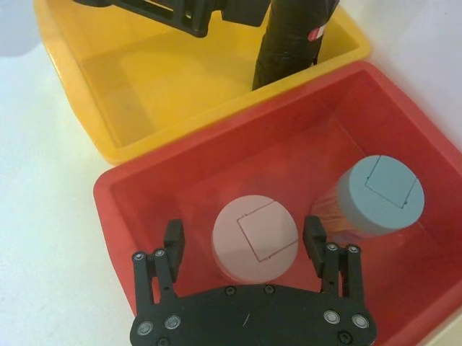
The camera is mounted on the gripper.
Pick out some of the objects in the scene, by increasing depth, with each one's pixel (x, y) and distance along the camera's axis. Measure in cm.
- black cylindrical object: [291, 41]; 21.6 cm
- red plastic bin: [289, 148]; 27.4 cm
- yellow plastic bin: [137, 85]; 29.1 cm

